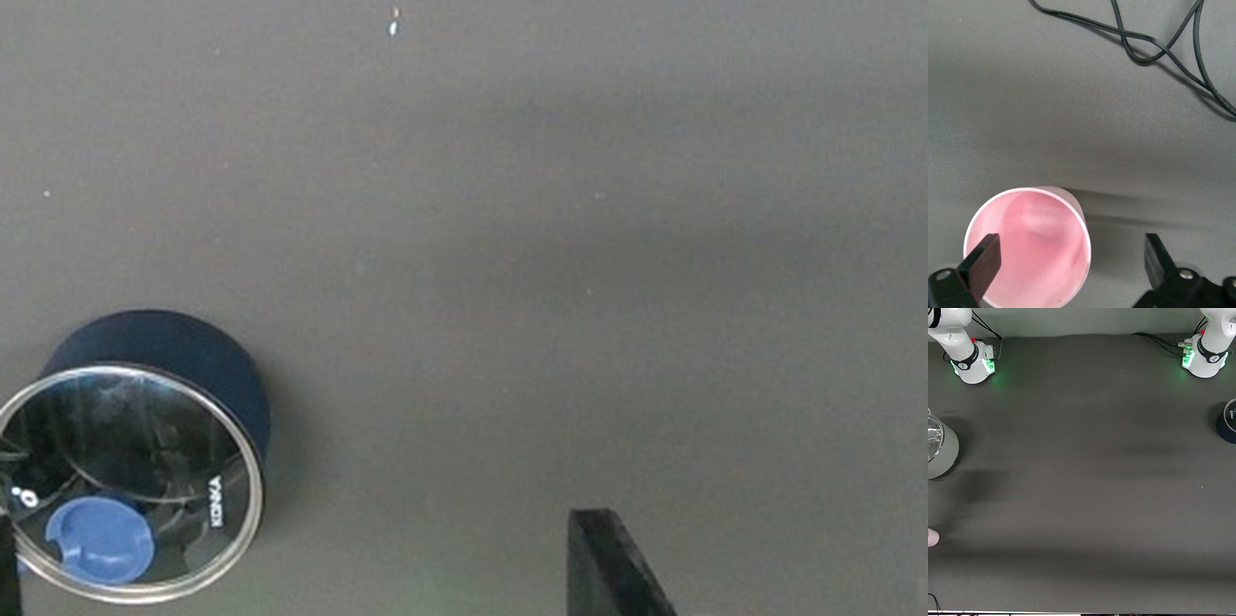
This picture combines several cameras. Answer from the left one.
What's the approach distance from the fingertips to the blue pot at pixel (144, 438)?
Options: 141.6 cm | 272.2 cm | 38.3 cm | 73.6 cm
38.3 cm
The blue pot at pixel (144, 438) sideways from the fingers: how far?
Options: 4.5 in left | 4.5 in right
4.5 in left
